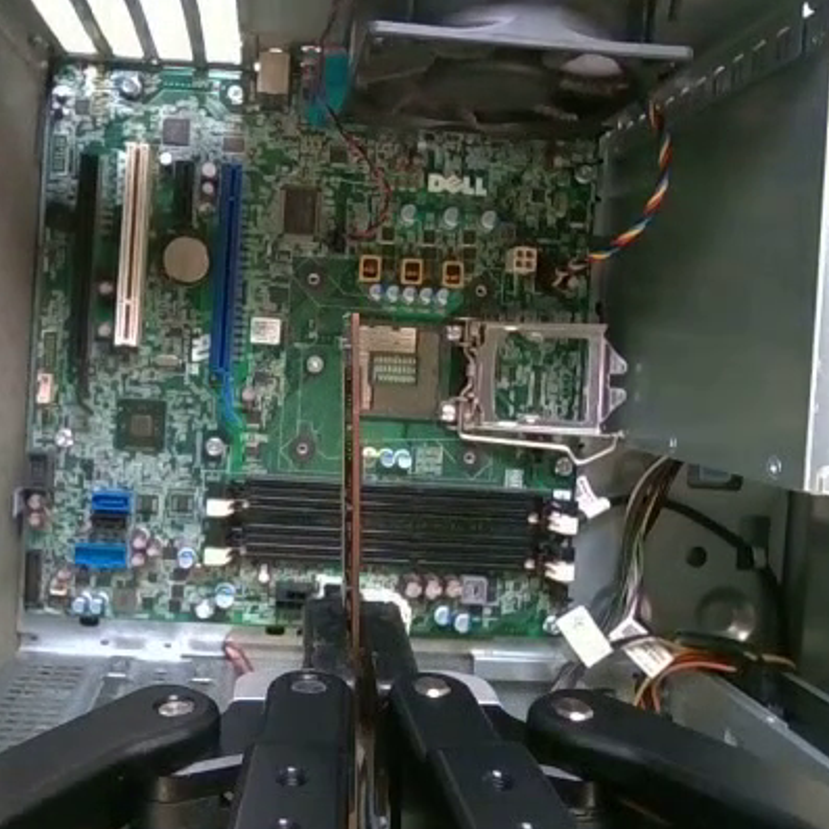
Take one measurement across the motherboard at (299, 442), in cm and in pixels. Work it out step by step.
Physical span ≈ 22.5 cm
Endpoints: (285, 624), (326, 121)
Span in the image = √((326 - 285)² + (624 - 121)²) = 505 px
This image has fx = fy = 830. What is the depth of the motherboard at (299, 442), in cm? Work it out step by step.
Depth = focal length × physical span / span in the image = 830 × 22.5 / 505 = 37.0 cm
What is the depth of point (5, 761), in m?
0.095
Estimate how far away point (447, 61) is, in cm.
24.8
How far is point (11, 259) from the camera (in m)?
0.332
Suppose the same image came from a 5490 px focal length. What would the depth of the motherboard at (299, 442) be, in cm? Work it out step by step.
Depth = focal length × physical span / span in the image = 5490 × 22.5 / 505 = 244.6 cm
